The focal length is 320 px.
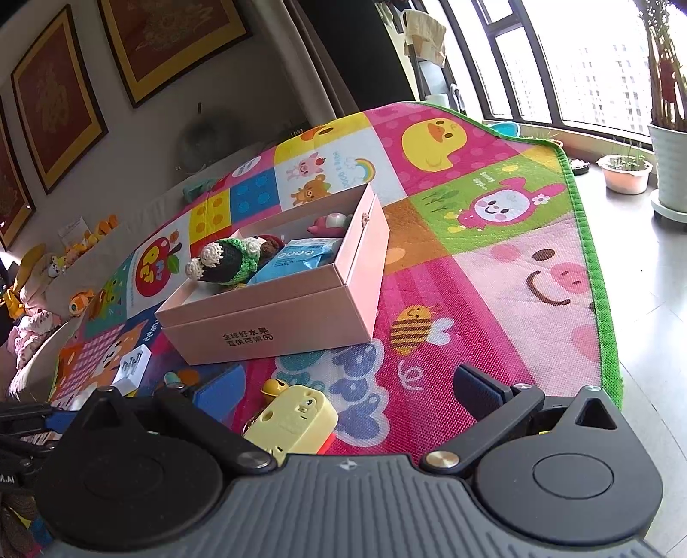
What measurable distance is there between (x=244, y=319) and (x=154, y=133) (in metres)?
1.54

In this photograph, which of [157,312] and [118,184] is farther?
[118,184]

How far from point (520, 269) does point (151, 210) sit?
1.46m

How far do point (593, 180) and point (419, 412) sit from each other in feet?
6.54

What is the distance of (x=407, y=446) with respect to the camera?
5.91 inches

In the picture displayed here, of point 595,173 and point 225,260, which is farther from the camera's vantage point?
point 595,173

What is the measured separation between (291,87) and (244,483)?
3.336 ft

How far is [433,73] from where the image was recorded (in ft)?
9.62

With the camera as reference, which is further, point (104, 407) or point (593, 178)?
point (593, 178)

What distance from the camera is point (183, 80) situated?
112.3 cm

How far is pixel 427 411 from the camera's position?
16.4 cm

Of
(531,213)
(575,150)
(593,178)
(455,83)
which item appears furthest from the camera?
(455,83)

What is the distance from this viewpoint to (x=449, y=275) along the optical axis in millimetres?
267

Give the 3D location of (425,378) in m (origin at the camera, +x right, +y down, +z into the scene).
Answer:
(0.046, 0.054, 0.185)

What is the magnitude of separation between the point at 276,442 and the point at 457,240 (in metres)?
0.26

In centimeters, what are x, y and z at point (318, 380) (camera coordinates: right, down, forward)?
(-2.2, 6.4, 21.8)

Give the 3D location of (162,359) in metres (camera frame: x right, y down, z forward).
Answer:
(-0.228, 0.086, 0.337)

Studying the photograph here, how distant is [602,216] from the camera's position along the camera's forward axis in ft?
3.57

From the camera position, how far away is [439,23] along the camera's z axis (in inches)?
42.45

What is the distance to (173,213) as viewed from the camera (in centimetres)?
120.3

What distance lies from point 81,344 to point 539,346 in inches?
34.70

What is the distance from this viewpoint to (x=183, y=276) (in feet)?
1.77

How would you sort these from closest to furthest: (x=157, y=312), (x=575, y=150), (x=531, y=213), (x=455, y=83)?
1. (x=157, y=312)
2. (x=531, y=213)
3. (x=575, y=150)
4. (x=455, y=83)
